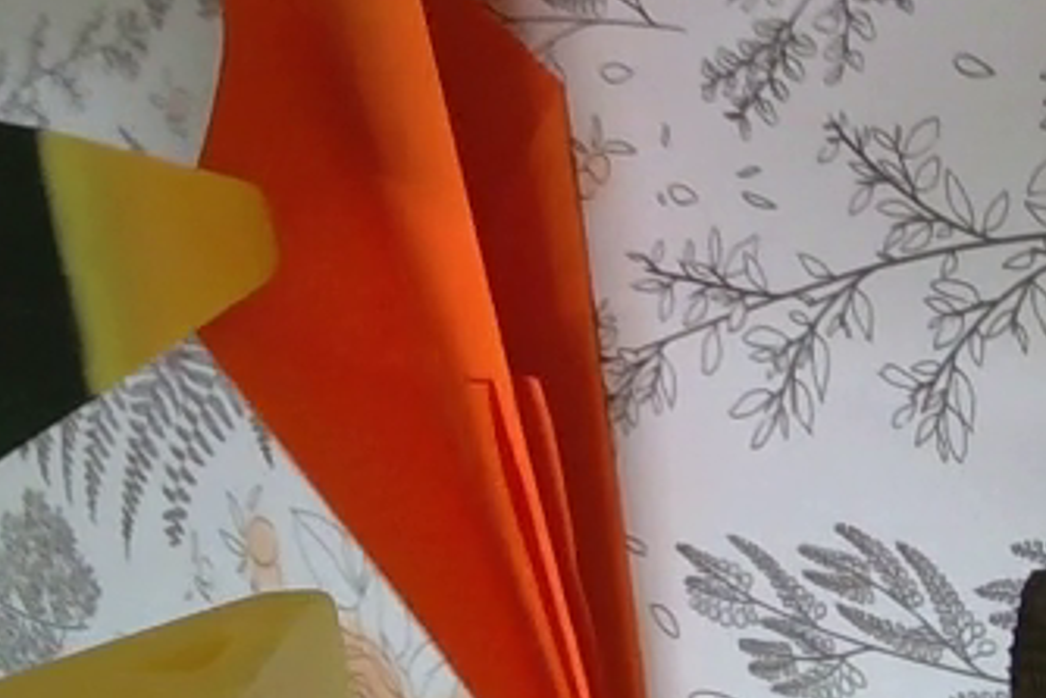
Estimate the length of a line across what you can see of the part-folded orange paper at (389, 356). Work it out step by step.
Physical span ~ 5.9 cm
Opposite edges: (235, 378), (592, 329)
Span in pixels = sqrt((592 - 235)**2 + (378 - 329)**2) = 360 px
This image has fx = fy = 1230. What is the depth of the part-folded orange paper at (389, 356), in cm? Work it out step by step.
Distance from the camera = focal length * physical span / span in pixels = 1230 * 5.9 / 360 = 20.2 cm
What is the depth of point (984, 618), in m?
0.15
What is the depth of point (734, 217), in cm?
18.0
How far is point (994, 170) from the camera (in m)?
0.15
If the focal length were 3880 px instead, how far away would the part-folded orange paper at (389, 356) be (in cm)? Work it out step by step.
Distance from the camera = focal length * physical span / span in pixels = 3880 * 5.9 / 360 = 63.6 cm
